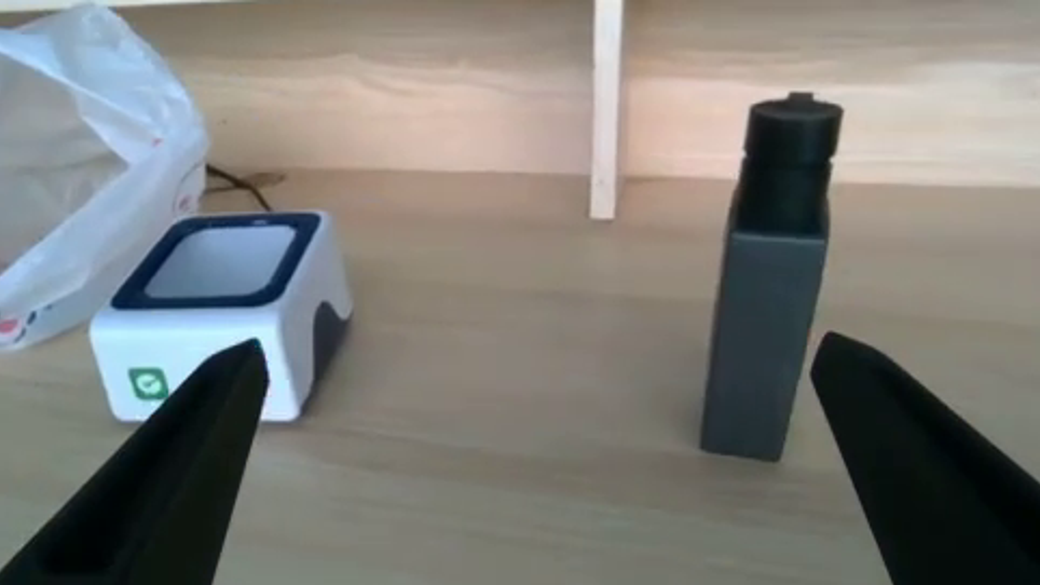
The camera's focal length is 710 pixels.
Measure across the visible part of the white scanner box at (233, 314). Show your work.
Real size ≈ 12.6 cm
Endpoints: (98, 314), (350, 314)
Apparent size = 350 − 98 = 252 px
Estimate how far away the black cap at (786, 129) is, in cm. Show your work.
Real size ≈ 2.9 cm
Endpoints: (747, 129), (838, 129)
Apparent size = 838 − 747 = 91 px
Distance = focal length × real size ÷ apparent size = 710 × 2.9 ÷ 91 = 22.6 cm
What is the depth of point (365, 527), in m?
0.291
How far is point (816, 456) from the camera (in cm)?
30.3
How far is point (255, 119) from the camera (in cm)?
68.6
